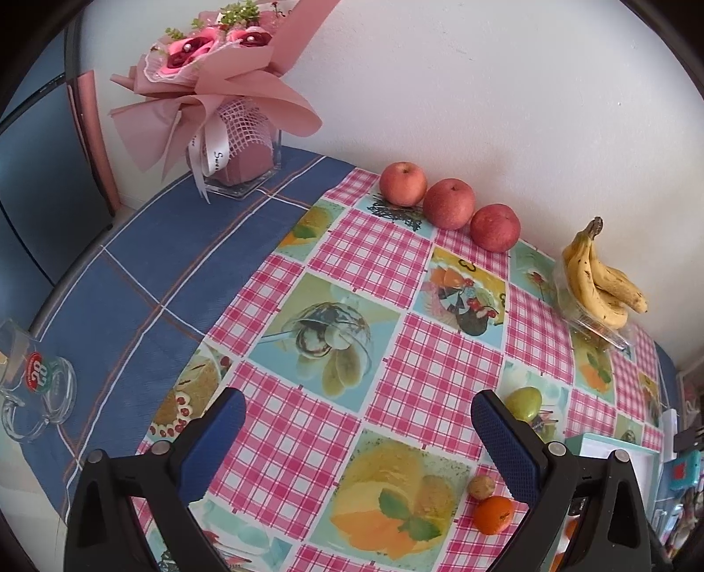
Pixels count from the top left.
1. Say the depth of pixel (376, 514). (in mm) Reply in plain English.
The distance between the lens and pixel (376, 514) is 162 mm.
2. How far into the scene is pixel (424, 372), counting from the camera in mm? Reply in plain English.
In this image, the depth of pixel (424, 372) is roughly 246 mm.
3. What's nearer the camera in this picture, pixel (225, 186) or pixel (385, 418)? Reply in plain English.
Between pixel (225, 186) and pixel (385, 418), the one that comes first in depth is pixel (385, 418).
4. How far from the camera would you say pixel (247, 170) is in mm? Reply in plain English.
The estimated depth of pixel (247, 170) from the camera is 362 mm.
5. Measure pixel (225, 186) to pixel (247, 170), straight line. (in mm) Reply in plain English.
The vector from pixel (225, 186) to pixel (247, 170) has a length of 43 mm.
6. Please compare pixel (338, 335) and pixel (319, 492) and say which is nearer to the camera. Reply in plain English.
Measured from the camera, the closer of pixel (338, 335) and pixel (319, 492) is pixel (319, 492).
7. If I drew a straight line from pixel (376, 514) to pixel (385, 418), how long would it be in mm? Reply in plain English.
The 3D distance between pixel (376, 514) and pixel (385, 418) comes to 88 mm.
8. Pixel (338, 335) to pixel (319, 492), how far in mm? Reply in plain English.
The estimated distance from pixel (319, 492) to pixel (338, 335) is 147 mm.
